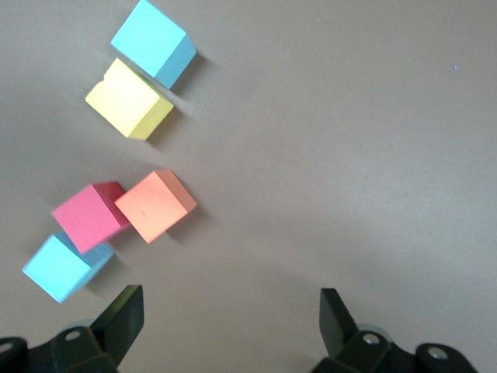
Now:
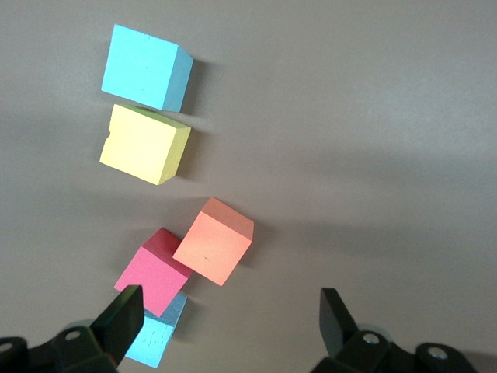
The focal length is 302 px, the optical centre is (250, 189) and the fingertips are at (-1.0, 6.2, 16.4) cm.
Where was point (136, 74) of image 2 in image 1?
[144, 41]
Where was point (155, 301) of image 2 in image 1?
[84, 238]
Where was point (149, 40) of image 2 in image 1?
[164, 20]
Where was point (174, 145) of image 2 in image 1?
[153, 111]
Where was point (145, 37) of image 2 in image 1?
[162, 17]
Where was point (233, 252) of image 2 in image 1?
[168, 216]
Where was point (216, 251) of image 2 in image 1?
[154, 210]
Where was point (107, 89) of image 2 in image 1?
[115, 45]
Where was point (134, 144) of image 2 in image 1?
[120, 95]
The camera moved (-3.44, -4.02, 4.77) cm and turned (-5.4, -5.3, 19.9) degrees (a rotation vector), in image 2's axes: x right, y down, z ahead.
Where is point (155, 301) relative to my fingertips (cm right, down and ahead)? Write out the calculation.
Same point in image 1: (84, 238)
Lens distortion: small
Corrected for the turn = (84, 238) rotated by (5.4, 5.3, -19.9) degrees = (141, 254)
Shift in y = 254 - 301 = -47 px
Pixels from centre = 254 - 189 = 65 px
Depth = (focal length × move down - pixels from centre × move ahead) / shift = (302 × (-4.02) - 65 × 4.77) / (-47) = (-1214.04 - 310.05) / (-47) = -1524.09 / (-47) = 32.4 cm
Right of the camera = (x - centre x) × depth / focal length = (155 - 250) × 32.4 / 302 = -10.2 cm
Down from the camera = (y - centre y) × depth / focal length = (301 - 189) × 32.4 / 302 = 12.0 cm
From the fingertips = (right, down, depth) - fingertips = (-10.2, 12.0, 32.4) - (-1.0, 6.2, 16.4) = (-9.2, 5.8, 16.0) cm
If I closed now, would that point be between the fingertips? no
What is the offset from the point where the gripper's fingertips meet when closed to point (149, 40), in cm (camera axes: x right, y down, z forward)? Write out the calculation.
Same point in image 1: (164, 20)
Lens distortion: small
Corrected for the turn = (164, 20) rotated by (5.4, 5.3, -19.9) degrees = (131, 24)
Shift in x = 131 - 149 = -18 px
Pixels from centre = 131 - 250 = -119 px
Depth = (focal length × move right - pixels from centre × move ahead) / shift = (302 × (-3.44) - (-119) × 4.77) / (-18) = (-1038.88 - (-567.63)) / (-18) = -471.25 / (-18) = 26.2 cm
Right of the camera ≈ -8.9 cm
Down from the camera ≈ -13.1 cm
From the fingertips = (right, down, depth) - fingertips = (-8.9, -13.1, 26.2) - (-1.0, 6.2, 16.4) = (-7.9, -19.3, 9.8) cm
If I closed now, would that point be between the fingertips? no
